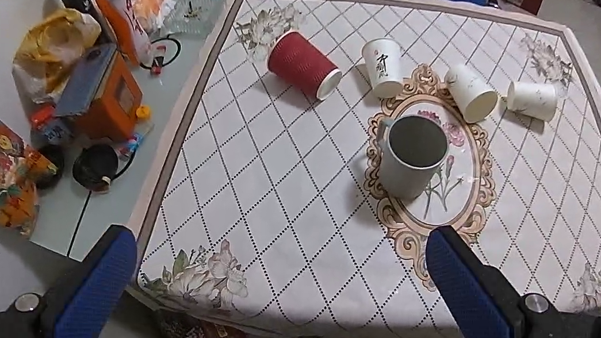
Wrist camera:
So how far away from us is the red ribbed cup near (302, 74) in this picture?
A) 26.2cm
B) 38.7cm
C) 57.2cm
C)

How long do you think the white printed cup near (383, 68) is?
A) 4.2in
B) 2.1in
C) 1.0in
A)

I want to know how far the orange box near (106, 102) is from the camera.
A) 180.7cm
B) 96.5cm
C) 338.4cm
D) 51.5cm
D)

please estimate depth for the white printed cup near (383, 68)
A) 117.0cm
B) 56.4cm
B)

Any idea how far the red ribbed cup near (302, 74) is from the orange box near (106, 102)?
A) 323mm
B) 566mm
A)

